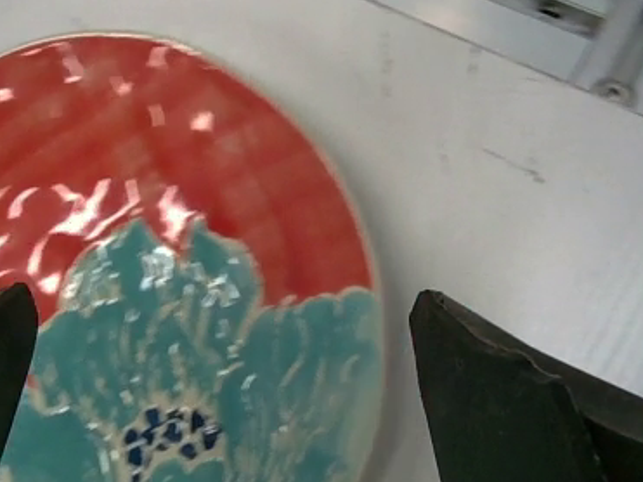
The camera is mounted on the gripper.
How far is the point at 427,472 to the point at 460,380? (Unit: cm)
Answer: Roughly 11.7 cm in a straight line.
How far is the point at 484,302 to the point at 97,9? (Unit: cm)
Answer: Roughly 18.4 cm in a straight line.
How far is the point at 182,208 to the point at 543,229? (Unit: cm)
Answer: Roughly 12.1 cm in a straight line.
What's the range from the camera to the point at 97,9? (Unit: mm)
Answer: I'd estimate 261 mm.
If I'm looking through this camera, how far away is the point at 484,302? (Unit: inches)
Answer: Maybe 9.1 in.
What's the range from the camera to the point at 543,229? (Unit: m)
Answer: 0.230 m.
